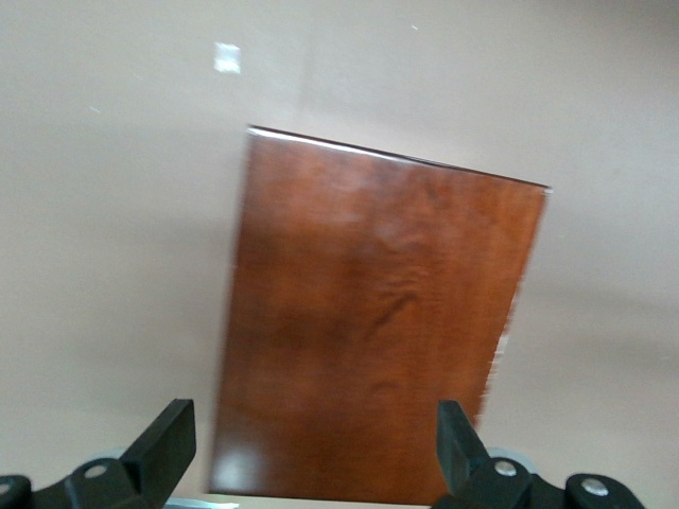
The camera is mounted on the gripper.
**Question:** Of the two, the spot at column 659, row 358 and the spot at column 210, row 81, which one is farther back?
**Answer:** spot at column 659, row 358

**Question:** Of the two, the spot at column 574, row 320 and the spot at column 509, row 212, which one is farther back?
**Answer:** spot at column 574, row 320

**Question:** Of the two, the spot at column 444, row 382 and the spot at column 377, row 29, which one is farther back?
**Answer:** spot at column 377, row 29

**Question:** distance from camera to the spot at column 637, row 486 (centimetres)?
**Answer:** 74.1

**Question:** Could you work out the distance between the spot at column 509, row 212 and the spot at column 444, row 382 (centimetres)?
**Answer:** 16.8

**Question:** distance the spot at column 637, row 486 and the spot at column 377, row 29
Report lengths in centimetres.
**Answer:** 88.3

